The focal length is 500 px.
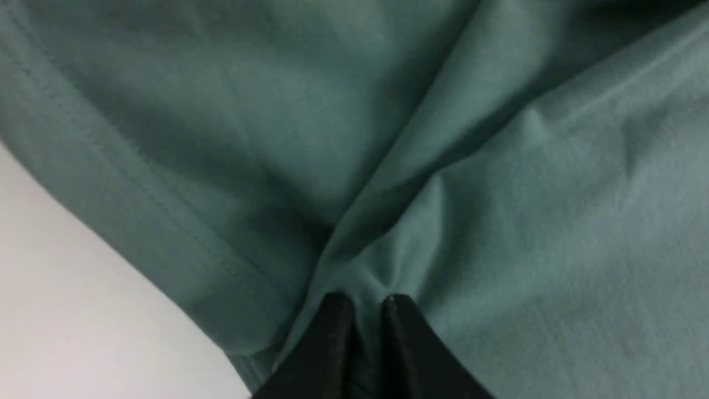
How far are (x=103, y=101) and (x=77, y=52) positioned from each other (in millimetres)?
13

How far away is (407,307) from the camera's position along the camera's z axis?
0.106 metres

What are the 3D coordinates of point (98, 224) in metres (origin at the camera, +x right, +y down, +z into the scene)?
(-0.070, 0.005, 0.136)

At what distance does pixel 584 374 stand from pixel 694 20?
10.2 cm

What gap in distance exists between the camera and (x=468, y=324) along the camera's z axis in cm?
13.9

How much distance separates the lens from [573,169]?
5.37 inches

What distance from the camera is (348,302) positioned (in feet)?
0.361

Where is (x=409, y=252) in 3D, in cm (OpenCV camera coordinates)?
(1.4, 1.2, 13.0)

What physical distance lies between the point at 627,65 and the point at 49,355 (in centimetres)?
18.4

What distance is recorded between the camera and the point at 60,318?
0.490ft

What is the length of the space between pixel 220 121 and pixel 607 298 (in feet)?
0.395

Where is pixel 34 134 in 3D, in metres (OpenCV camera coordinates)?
(-0.081, -0.018, 0.127)

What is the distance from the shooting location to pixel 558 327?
5.70 inches

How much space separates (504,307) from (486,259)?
17mm

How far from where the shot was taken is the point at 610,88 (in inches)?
5.21

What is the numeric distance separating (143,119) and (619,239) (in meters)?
0.134

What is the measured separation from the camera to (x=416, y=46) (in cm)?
13.3

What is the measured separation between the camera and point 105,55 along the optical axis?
0.410 ft
